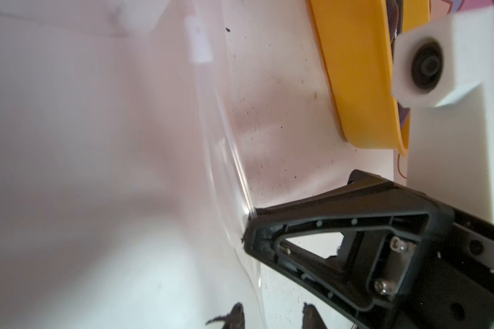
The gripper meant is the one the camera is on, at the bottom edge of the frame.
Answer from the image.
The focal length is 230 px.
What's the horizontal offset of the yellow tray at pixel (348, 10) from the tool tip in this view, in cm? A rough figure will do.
7 to the right

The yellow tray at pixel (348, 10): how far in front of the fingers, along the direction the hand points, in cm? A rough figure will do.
19

